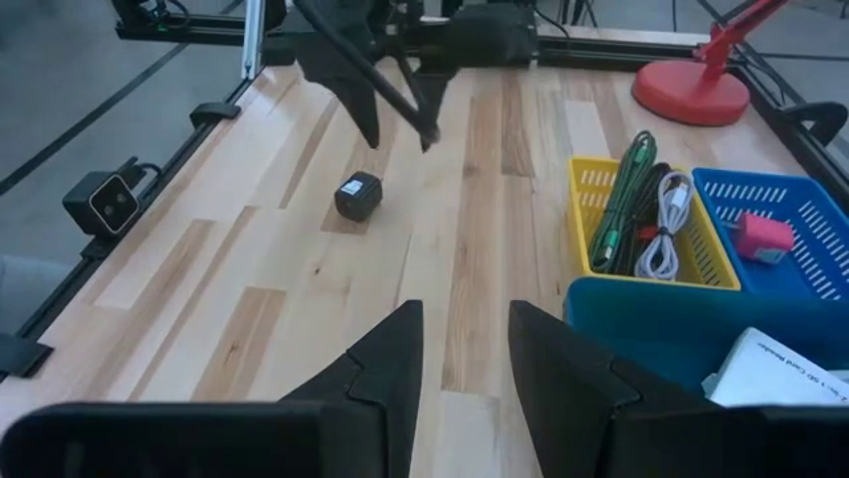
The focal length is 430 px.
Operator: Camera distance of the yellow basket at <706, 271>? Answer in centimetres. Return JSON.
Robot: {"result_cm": 34.4}
